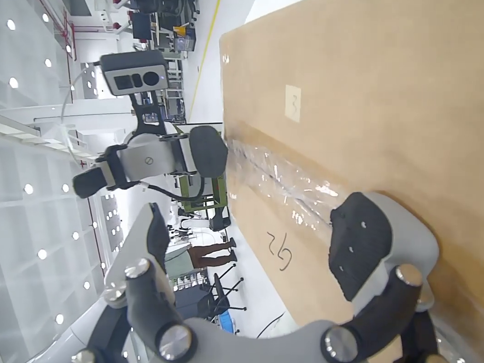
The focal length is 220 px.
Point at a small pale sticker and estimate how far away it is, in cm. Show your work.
Pixel: (292, 93)
Edge pixels: (292, 120), (293, 86)
Span in pixels = √((293 - 292)² + (120 - 86)²) = 34 px
Physical span ≈ 2.1 cm
Distance from the camera = focal length · physical span / span in pixels = 220 · 2.1 / 34 = 13.6 cm
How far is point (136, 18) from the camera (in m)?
3.563
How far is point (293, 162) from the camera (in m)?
0.151
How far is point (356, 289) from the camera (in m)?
0.083
